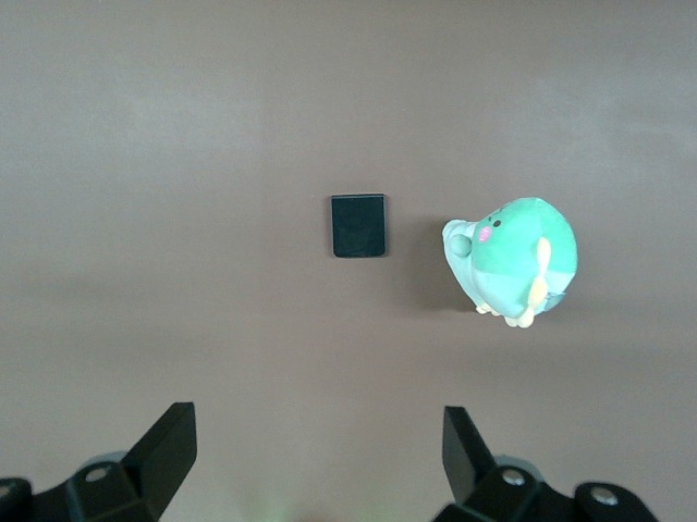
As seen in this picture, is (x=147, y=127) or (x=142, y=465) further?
(x=147, y=127)

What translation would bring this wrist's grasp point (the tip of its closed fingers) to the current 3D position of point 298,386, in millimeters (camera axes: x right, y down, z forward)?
(-67, 124, 460)

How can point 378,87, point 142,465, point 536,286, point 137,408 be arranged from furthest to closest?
point 137,408, point 378,87, point 536,286, point 142,465

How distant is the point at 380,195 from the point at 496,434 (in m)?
0.394

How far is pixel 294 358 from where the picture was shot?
617 millimetres

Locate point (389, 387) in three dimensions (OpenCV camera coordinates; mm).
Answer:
(56, 184, 620)

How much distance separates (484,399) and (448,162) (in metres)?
0.347

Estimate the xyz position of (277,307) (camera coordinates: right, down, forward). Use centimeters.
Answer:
(-10.6, 6.4, 60.6)

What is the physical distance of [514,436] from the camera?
62.5cm

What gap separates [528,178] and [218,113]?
427mm

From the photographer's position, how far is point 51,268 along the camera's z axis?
605 millimetres

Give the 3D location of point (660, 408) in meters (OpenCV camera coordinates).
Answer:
(0.453, 0.214, 0.611)

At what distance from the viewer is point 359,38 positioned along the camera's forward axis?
54.4 centimetres

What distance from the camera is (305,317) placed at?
0.606 metres

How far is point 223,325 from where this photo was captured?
0.612m

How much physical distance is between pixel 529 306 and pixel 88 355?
24.20 inches

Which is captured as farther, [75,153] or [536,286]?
[75,153]

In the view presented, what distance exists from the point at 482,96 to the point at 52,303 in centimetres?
67.6

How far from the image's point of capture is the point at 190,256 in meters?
0.597

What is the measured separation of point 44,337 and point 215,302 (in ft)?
0.880

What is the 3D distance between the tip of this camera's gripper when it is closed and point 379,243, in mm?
429

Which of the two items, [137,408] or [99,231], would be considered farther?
[137,408]

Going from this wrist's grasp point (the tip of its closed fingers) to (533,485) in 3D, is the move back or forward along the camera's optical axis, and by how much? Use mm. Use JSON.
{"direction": "back", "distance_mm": 63}

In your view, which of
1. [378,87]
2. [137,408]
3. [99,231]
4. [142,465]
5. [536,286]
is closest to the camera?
[142,465]

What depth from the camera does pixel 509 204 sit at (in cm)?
43.6

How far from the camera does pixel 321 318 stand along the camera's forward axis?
0.606m

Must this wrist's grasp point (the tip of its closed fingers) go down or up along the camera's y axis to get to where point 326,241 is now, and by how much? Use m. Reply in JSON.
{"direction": "up", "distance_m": 0.089}
